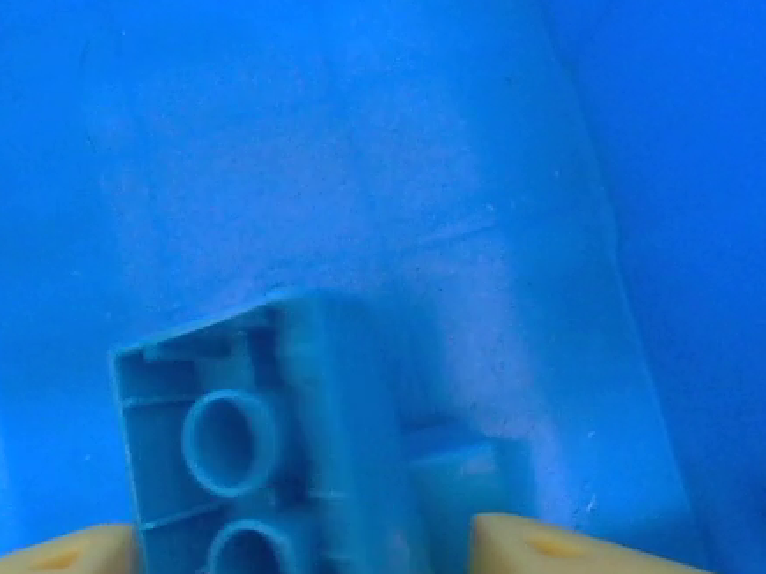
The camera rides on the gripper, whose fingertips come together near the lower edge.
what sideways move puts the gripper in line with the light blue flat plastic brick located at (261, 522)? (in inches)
left: 0.2 inches
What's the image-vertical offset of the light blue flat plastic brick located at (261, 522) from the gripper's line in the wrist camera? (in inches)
up: 0.4 inches
